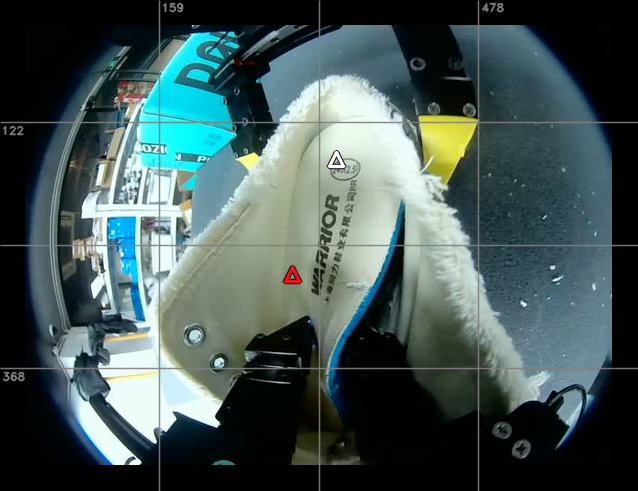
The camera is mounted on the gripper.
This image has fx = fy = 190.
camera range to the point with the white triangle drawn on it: 0.09 m
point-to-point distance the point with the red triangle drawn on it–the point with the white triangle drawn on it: 0.07 m
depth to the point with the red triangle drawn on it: 0.10 m
